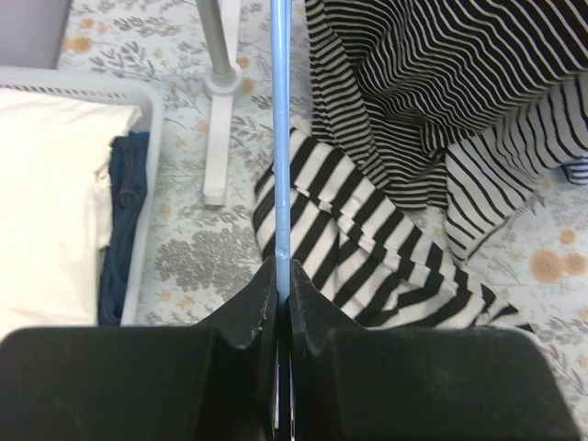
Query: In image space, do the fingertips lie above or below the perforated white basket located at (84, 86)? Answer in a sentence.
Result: The fingertips appear below the perforated white basket located at (84, 86) in the photo.
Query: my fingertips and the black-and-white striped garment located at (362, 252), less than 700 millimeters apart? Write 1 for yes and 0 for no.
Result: 1
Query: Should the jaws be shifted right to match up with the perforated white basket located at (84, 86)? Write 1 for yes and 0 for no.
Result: 0
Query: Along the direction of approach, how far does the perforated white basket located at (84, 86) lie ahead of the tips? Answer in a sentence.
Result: The perforated white basket located at (84, 86) is 317 millimeters ahead.
